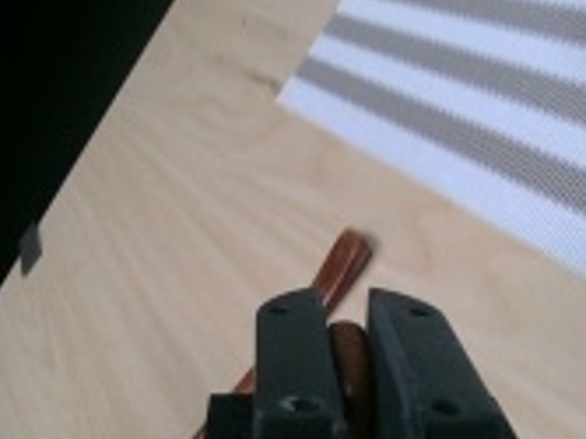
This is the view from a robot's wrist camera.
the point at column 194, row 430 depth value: 296 mm
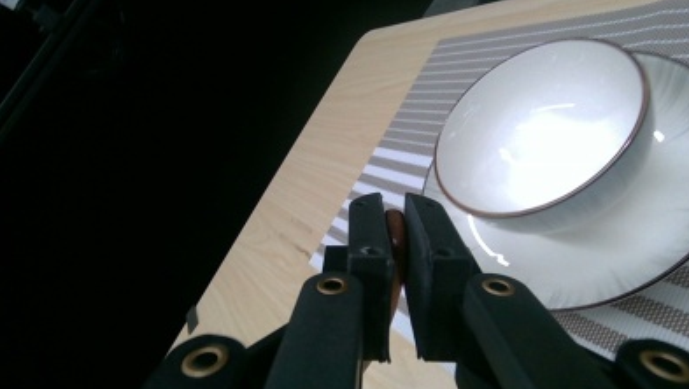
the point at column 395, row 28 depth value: 537 mm
